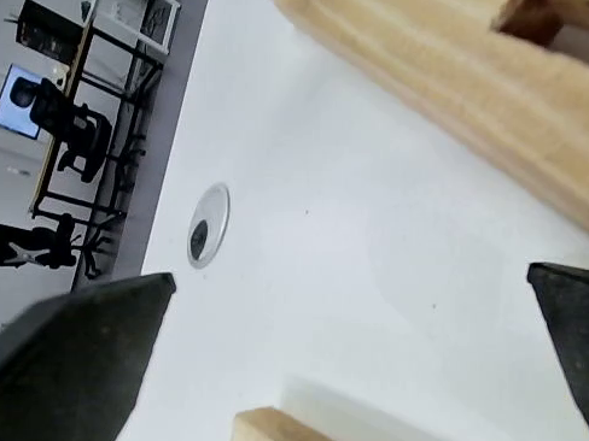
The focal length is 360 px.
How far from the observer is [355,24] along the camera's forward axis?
0.134m

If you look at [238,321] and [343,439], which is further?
[238,321]

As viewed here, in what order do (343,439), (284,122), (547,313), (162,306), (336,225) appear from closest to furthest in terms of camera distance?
1. (547,313)
2. (162,306)
3. (343,439)
4. (336,225)
5. (284,122)

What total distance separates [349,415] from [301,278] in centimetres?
6.6

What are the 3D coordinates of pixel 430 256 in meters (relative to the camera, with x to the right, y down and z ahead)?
(0.045, 0.012, 0.118)

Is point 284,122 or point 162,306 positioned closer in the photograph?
point 162,306

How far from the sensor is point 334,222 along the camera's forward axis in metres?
0.162

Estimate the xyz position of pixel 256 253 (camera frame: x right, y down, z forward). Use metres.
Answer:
(-0.021, 0.019, 0.209)

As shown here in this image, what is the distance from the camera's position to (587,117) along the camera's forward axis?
0.234 feet

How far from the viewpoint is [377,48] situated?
0.406 feet

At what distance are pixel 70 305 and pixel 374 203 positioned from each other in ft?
0.359

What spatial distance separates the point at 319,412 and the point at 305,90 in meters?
0.169

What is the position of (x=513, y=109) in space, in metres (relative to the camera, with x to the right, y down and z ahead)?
(0.050, -0.026, 0.083)

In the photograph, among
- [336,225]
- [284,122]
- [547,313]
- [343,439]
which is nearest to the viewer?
[547,313]

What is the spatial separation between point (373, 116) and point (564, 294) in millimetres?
116

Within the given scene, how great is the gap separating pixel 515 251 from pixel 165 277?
0.093 meters

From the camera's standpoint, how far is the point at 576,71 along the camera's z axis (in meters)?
0.074

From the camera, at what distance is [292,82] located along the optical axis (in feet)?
0.763

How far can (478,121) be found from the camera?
90 mm

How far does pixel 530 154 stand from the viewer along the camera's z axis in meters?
0.079

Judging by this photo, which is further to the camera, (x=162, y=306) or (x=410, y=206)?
(x=410, y=206)

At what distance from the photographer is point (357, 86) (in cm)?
17.9
